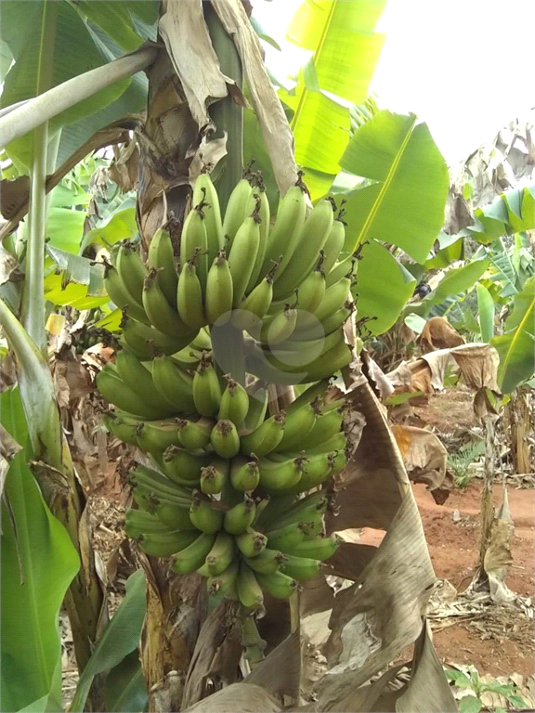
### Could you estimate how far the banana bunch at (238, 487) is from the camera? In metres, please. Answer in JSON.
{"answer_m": 1.03}

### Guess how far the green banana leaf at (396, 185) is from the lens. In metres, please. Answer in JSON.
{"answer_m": 1.68}

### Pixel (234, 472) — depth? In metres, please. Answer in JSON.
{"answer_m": 1.04}

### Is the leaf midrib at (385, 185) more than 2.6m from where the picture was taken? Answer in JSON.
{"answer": false}

